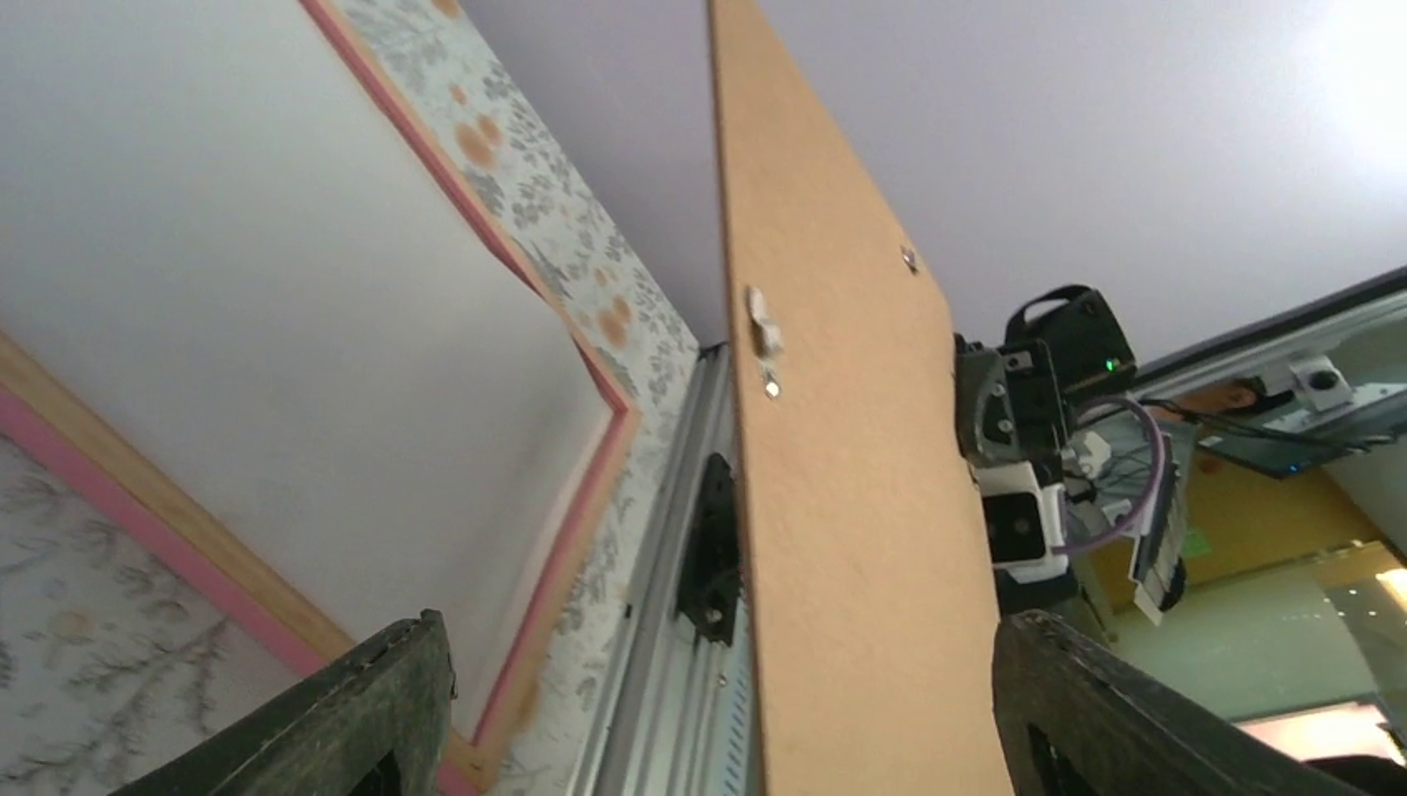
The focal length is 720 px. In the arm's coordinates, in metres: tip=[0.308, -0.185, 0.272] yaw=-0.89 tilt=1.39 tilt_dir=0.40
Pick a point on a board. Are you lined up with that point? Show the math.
Board: at (871, 589)
Going straight down, the gripper lands: below the picture
Offset right in the picture ~ 0.094 m
Offset up in the picture ~ 0.060 m
Picture right, in the arm's axes = (cos(yaw), sin(yaw)) = (cos(-0.89), sin(-0.89)) = (0.629, -0.777)
Picture up, in the arm's axes = (-sin(yaw), cos(yaw)) = (0.777, 0.629)
Move = offset right * picture right + offset up * picture up = 0.094 * (0.629, -0.777) + 0.060 * (0.777, 0.629) = (0.106, -0.035) m
New position = tip + move = (0.308, -0.185) + (0.106, -0.035) = (0.414, -0.220) m
Length of the move = sqrt(0.106**2 + (-0.035)**2) = 0.112 m
Lined up (within 0.02 m)? 0.112 >= 0.02, so no
